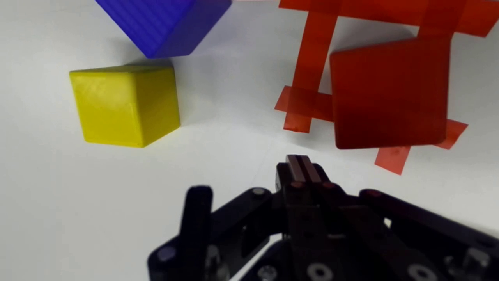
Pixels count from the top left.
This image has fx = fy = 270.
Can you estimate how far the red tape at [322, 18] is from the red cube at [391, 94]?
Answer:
Approx. 7.2 centimetres.
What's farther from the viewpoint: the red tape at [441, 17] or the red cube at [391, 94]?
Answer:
The red tape.
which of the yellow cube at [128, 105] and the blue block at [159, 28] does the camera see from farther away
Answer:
The yellow cube.
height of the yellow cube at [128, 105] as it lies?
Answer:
Approx. 5.1 centimetres.
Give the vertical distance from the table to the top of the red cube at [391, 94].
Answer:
Approx. 5.2 centimetres.
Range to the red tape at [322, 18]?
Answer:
Approx. 16.7 centimetres.
